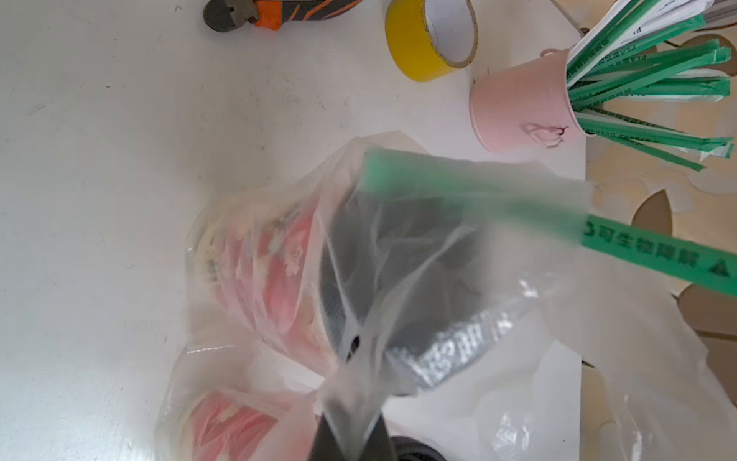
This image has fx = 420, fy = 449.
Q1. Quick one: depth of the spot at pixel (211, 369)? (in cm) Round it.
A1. 29cm

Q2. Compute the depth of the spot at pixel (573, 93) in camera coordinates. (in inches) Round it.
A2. 18in

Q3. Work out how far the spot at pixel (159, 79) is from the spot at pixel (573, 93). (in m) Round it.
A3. 0.42m

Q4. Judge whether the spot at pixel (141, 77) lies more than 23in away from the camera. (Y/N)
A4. N

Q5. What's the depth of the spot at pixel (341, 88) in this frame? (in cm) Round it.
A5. 37cm

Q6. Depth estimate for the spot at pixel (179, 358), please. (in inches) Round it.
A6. 11in

